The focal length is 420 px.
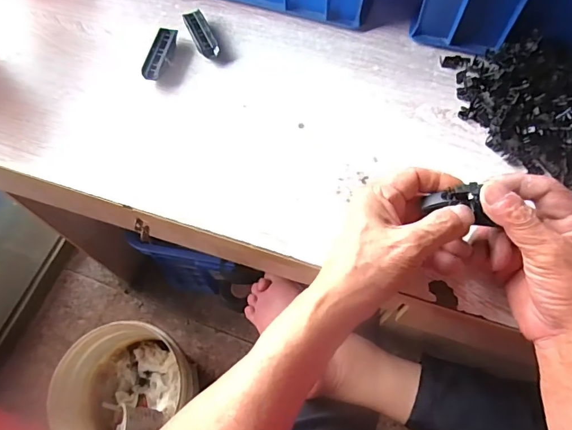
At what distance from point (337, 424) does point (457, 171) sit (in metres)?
0.332

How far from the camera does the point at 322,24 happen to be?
0.489 metres

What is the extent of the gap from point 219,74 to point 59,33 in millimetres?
204

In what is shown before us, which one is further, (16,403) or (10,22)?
(16,403)

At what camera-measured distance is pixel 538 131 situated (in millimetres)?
404

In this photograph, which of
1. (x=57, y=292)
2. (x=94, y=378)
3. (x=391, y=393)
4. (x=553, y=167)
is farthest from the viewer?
(x=57, y=292)

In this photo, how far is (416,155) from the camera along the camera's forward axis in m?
0.415

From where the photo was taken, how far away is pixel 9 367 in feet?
3.494

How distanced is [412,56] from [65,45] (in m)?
0.398

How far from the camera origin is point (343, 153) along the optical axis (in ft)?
1.377

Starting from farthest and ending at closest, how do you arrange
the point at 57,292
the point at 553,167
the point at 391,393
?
the point at 57,292 > the point at 391,393 > the point at 553,167

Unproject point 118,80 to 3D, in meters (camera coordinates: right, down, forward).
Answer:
(-0.187, -0.150, 0.467)

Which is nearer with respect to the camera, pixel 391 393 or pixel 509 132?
pixel 509 132

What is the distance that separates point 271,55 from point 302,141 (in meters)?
0.119

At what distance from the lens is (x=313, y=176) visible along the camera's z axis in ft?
1.354

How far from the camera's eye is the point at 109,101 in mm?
457

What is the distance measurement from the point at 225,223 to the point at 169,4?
0.303 metres

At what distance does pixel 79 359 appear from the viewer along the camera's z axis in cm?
86.2

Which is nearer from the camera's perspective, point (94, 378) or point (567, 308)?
point (567, 308)

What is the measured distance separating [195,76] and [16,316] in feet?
3.165

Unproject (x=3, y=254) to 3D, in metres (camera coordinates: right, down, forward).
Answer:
(-0.817, 0.113, 1.202)

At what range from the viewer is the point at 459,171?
40.3 centimetres

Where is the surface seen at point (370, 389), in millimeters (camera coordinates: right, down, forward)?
(98, 203, 496)
